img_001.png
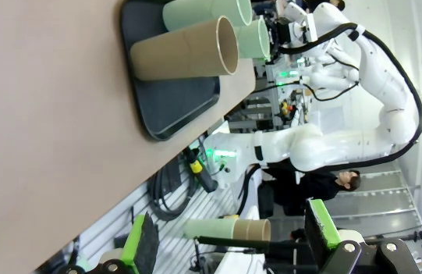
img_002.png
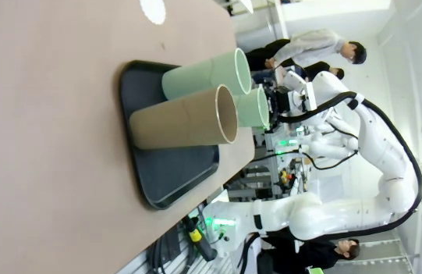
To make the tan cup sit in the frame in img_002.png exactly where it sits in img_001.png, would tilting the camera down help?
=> yes
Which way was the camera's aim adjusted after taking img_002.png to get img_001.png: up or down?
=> down
